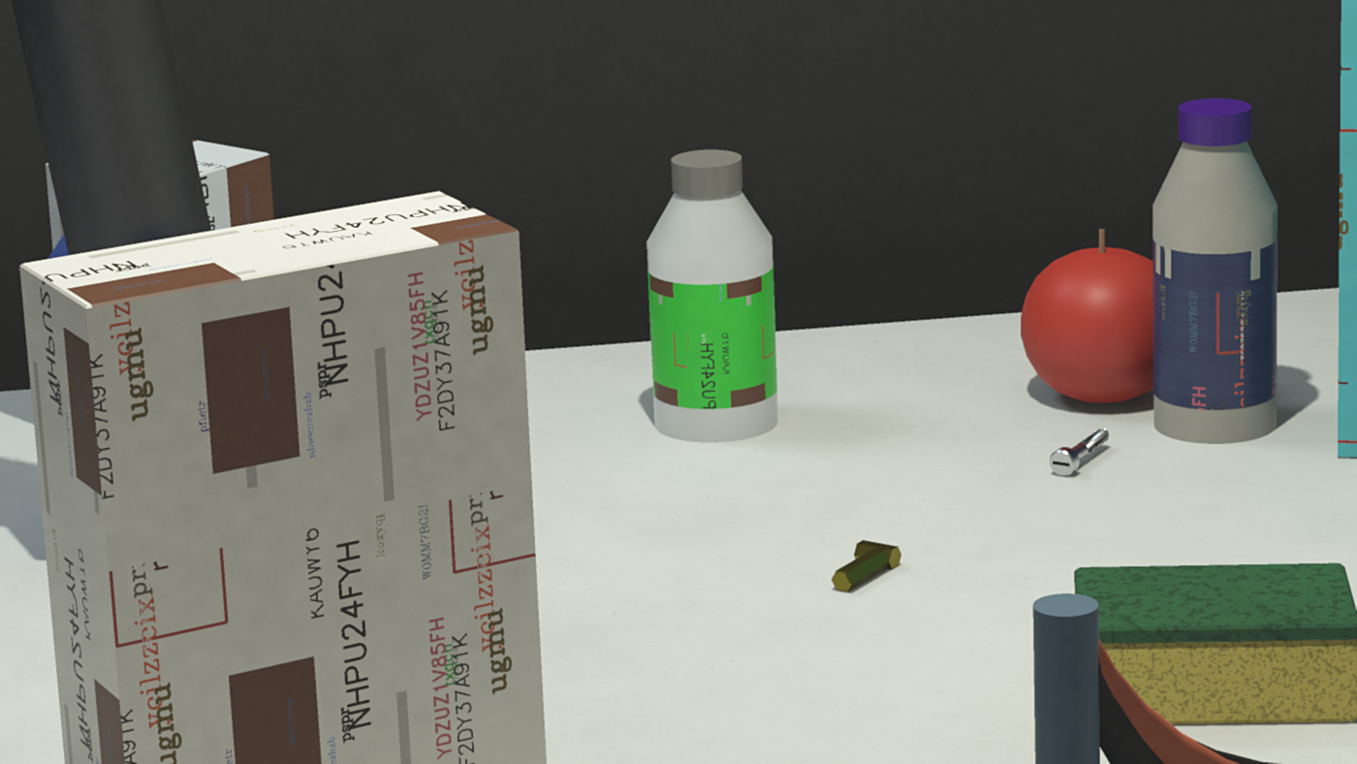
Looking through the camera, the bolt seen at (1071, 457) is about 5.6 ft away.
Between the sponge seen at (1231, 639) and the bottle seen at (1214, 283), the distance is 1.0 ft.
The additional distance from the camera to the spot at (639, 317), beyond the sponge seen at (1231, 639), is 1.9 ft.
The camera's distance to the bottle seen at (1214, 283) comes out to 5.7 ft.
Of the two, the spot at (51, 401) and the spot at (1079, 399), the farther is the spot at (1079, 399).
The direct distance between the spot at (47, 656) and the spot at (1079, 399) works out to 1.6 ft.
